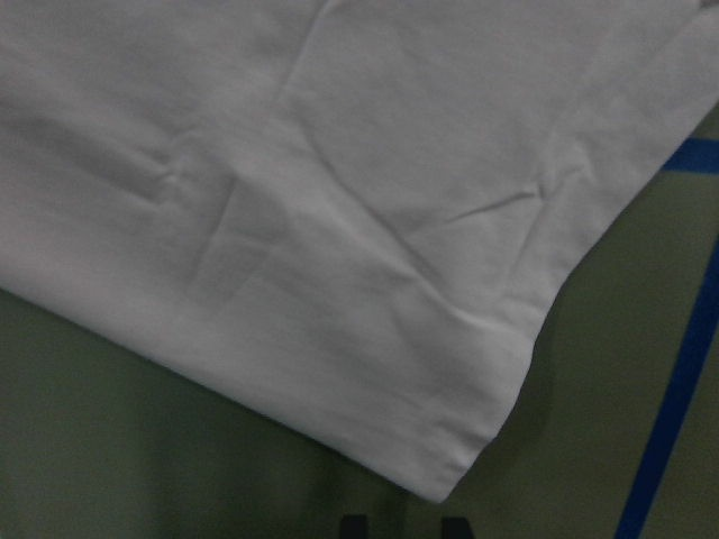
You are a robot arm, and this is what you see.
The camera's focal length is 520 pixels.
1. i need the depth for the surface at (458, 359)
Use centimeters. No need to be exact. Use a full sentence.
The surface at (458, 359) has a depth from the camera of 17 cm.
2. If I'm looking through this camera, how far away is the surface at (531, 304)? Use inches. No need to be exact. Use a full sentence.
The surface at (531, 304) has a depth from the camera of 7 in.
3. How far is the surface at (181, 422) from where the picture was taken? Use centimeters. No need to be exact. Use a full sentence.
The camera sees the surface at (181, 422) at a depth of 19 cm.
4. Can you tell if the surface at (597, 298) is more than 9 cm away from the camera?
yes
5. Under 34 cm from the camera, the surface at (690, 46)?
yes
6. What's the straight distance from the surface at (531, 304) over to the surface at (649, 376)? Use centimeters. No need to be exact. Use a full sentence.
In the real scene, the surface at (531, 304) and the surface at (649, 376) are separated by 5 cm, point to point.
